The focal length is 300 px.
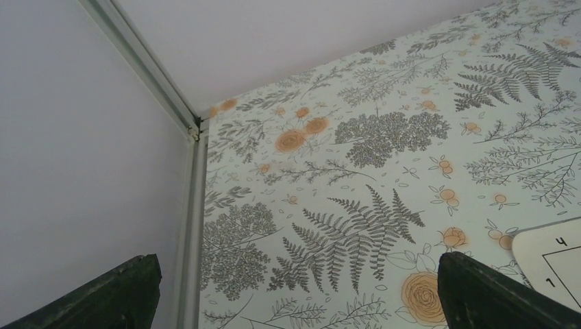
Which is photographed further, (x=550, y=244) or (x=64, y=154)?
(x=64, y=154)

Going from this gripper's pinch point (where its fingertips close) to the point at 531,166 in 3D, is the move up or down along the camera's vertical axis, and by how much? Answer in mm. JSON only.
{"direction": "up", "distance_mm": 32}

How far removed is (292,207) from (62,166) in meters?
0.220

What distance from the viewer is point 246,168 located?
1.266ft

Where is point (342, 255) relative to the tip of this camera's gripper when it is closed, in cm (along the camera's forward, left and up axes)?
(17.9, -4.5, -5.0)

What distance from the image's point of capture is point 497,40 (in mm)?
399

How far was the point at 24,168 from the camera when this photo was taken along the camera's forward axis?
227 millimetres

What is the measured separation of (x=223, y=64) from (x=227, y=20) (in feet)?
0.224

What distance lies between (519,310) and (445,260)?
0.097 feet

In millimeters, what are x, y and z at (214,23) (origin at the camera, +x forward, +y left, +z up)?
(434, 113, 206)

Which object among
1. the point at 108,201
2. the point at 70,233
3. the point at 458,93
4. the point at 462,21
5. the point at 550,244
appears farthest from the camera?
the point at 462,21

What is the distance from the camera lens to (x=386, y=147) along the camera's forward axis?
13.35 inches

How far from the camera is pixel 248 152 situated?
404 mm

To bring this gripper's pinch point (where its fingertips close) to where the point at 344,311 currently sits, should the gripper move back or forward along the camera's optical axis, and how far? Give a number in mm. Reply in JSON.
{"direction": "forward", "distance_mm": 148}

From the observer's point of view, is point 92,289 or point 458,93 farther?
point 458,93

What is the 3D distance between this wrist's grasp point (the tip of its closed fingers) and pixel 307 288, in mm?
186

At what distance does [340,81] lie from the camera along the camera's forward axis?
0.443m

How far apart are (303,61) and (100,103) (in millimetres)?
302

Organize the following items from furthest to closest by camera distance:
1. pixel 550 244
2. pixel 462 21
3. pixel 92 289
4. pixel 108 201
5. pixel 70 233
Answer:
pixel 462 21 → pixel 108 201 → pixel 70 233 → pixel 550 244 → pixel 92 289

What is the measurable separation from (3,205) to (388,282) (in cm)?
29.4

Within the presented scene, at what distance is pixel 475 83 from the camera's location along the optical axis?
361 mm

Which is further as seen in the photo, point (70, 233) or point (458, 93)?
point (458, 93)

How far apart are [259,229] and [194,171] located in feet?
0.623

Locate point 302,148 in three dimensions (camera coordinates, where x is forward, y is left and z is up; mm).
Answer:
(378, -14, 19)

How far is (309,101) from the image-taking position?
437 mm

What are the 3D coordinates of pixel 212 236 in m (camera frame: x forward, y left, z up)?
(0.333, 0.089, -0.081)

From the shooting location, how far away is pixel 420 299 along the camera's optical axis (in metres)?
0.232
